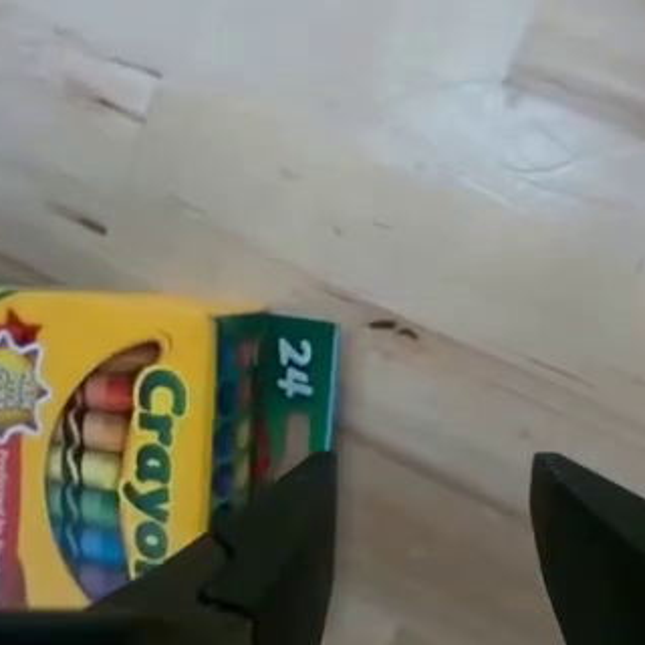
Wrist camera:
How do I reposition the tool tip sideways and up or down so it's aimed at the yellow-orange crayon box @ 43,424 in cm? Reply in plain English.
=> You'd go 7.1 cm to the left and 0.3 cm up.
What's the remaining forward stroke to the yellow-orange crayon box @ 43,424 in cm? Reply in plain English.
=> Looks like 1.3 cm.
